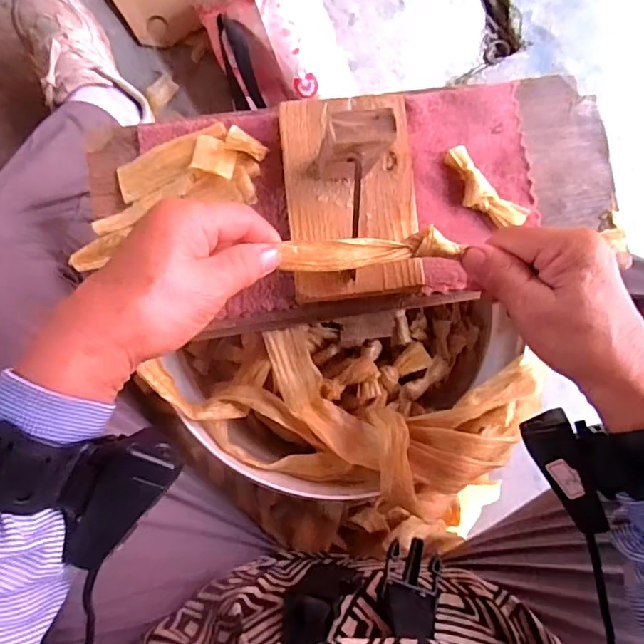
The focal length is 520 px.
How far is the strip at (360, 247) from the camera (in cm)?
31.0
